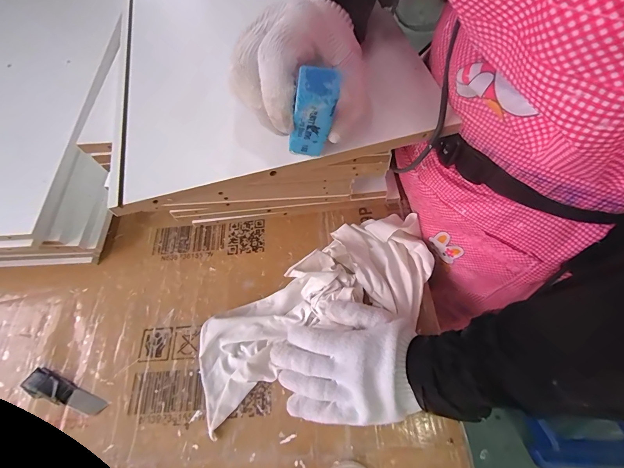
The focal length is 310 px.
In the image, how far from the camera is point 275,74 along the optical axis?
0.186 meters

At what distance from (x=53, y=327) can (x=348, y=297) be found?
0.368 meters

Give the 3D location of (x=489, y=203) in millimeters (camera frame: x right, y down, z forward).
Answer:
(165, -28, 291)

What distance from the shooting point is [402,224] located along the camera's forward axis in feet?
1.246

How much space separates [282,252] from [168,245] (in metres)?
0.162

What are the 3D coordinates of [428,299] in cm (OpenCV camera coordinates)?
(13.8, 7.8, 37.1)

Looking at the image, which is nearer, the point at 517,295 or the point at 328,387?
the point at 328,387

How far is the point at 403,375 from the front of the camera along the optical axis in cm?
29.6

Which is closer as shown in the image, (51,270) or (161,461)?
(161,461)

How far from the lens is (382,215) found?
43.0 centimetres

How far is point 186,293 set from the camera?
40.2cm

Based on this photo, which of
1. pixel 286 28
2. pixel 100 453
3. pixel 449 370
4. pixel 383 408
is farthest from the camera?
pixel 100 453

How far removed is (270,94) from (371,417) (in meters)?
0.287

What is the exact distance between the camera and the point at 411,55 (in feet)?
0.963

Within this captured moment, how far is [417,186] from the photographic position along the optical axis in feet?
1.138

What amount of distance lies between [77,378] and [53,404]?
30 mm

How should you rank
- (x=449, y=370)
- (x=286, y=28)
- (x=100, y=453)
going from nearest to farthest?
(x=286, y=28)
(x=449, y=370)
(x=100, y=453)

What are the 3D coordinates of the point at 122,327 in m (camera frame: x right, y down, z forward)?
(-0.234, 0.116, 0.387)

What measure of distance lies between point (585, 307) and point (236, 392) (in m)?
0.309

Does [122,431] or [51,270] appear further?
[51,270]

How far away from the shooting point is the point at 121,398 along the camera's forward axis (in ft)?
1.140

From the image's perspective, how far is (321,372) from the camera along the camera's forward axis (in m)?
0.309

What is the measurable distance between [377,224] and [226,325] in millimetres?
216
